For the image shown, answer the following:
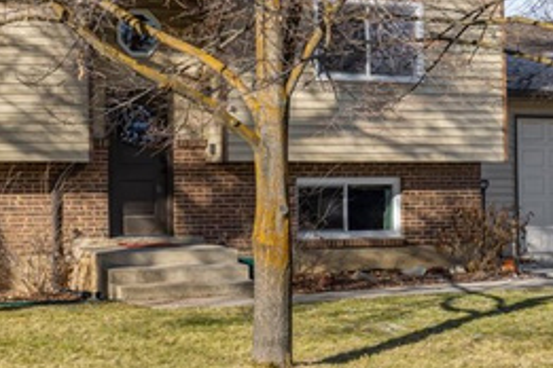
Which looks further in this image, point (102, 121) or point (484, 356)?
point (102, 121)

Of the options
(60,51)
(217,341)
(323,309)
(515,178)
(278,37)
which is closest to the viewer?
(278,37)

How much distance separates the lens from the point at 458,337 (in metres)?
11.8

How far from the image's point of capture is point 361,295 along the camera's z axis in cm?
1526

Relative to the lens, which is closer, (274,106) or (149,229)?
(274,106)

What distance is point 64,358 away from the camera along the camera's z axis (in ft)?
34.4

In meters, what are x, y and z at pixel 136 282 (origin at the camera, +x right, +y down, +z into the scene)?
(-1.69, 1.19, 15.03)

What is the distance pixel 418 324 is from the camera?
1256cm

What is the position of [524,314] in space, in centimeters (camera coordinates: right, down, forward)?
(260, 137, 1346)

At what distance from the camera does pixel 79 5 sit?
32.7 ft

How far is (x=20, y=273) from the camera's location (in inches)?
640

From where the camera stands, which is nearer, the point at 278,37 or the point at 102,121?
the point at 278,37

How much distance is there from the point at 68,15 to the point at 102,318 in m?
4.46

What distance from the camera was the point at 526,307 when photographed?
14.0 metres

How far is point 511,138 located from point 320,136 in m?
4.32

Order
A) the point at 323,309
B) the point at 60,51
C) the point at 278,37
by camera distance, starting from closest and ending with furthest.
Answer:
1. the point at 278,37
2. the point at 323,309
3. the point at 60,51

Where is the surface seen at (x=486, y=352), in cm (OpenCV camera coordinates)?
(179, 144, 1094)

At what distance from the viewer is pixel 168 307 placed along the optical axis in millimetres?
14143

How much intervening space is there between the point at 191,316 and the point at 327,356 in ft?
9.89

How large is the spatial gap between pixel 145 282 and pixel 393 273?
14.5ft

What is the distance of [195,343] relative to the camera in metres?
11.3

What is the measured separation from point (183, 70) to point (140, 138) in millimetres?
7272

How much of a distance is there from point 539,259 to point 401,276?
382cm
